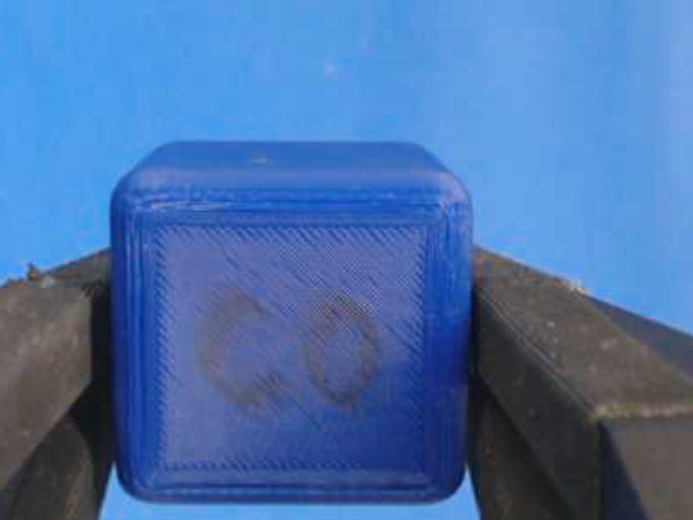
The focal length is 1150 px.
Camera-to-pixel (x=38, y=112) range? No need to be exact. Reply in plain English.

The camera's distance to pixel (x=38, y=112) comes out to 27 centimetres.

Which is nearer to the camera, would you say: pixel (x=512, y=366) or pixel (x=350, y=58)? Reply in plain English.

Of the two, pixel (x=512, y=366) and pixel (x=350, y=58), the one nearest the camera is pixel (x=512, y=366).

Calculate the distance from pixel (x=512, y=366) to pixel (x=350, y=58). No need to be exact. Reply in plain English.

The distance separating pixel (x=512, y=366) and pixel (x=350, y=58) is roughly 17 centimetres.

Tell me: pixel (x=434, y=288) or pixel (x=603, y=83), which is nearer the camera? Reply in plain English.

In the depth comparison of pixel (x=434, y=288) and pixel (x=603, y=83), the closer one is pixel (x=434, y=288).

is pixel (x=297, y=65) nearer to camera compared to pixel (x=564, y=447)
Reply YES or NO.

NO.

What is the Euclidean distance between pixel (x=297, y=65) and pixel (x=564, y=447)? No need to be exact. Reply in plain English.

The real-world distance between pixel (x=297, y=65) and pixel (x=564, y=447) is approximately 18 centimetres.

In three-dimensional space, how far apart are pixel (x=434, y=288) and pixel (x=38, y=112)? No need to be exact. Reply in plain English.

The straight-line distance between pixel (x=434, y=288) and pixel (x=38, y=112) is 17 centimetres.

